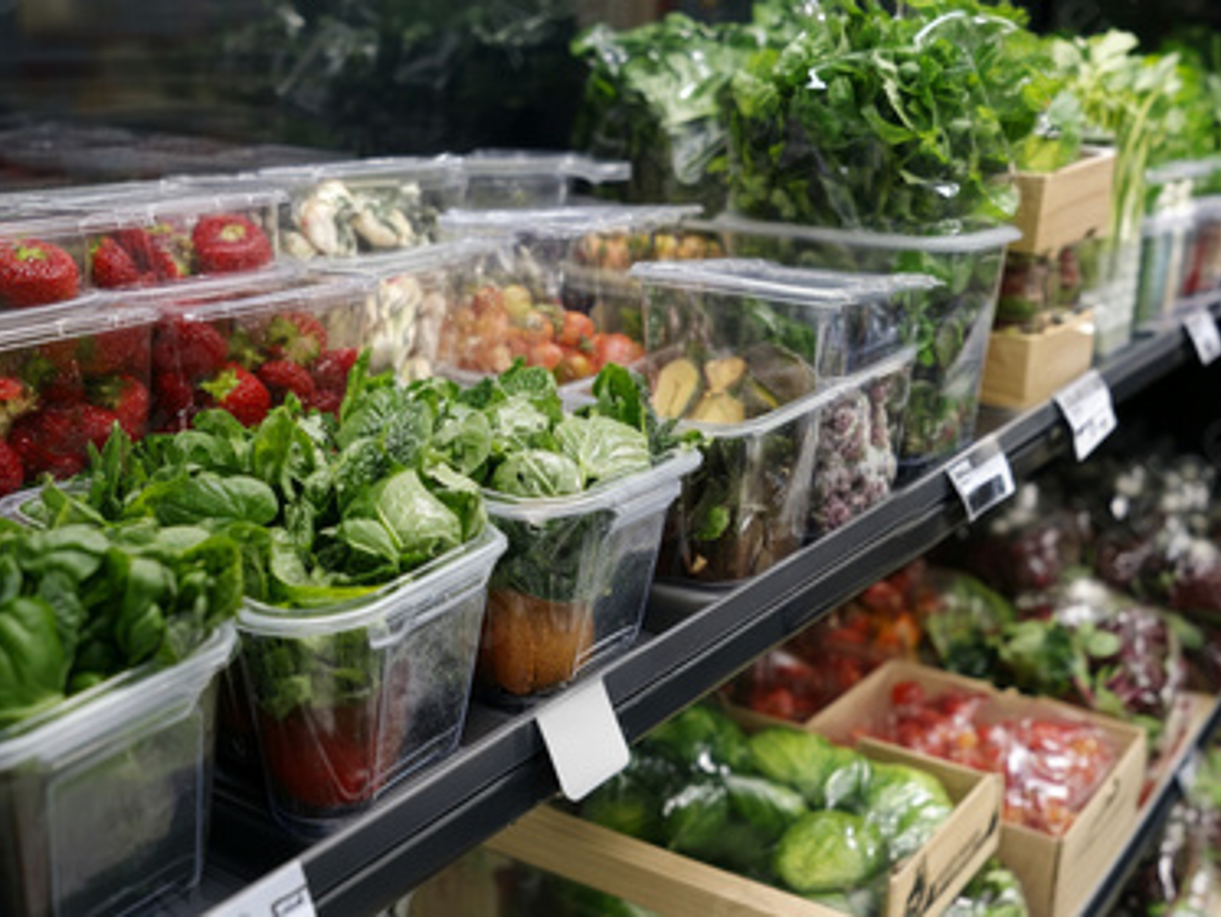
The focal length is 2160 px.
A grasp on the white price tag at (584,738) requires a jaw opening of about 5 centimetres.
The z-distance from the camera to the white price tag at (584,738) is 96 centimetres.
